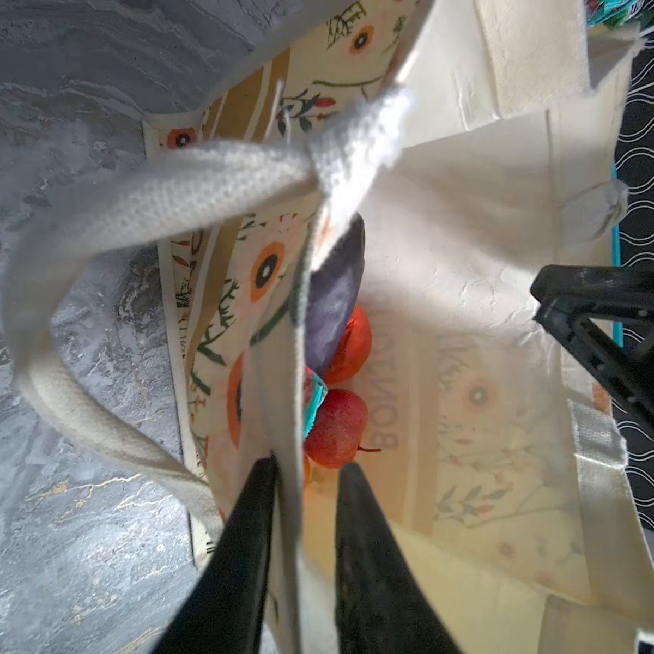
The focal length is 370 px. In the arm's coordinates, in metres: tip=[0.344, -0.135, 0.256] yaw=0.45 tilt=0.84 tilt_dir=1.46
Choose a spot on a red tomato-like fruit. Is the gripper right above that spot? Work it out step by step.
Red tomato-like fruit: pixel (334, 439)
Spot straight below the gripper: (156, 433)
Gap right in the image ~ 0.119 m
Gap up in the image ~ -0.003 m
Image right, in the arm's axes = (cos(yaw), sin(yaw)) = (cos(0.45), sin(0.45)) = (0.900, 0.435)
Image up, in the arm's axes = (-sin(yaw), cos(yaw)) = (-0.435, 0.900)
Move = gap right * image right + gap up * image up = 0.119 * (0.900, 0.435) + (-0.003) * (-0.435, 0.900) = (0.108, 0.049) m
Target = tip + move = (0.344, -0.135) + (0.108, 0.049) = (0.452, -0.086) m
Length of the move = sqrt(0.108**2 + 0.049**2) = 0.119 m
Lined up (within 0.02 m)? 0.119 >= 0.02, so no
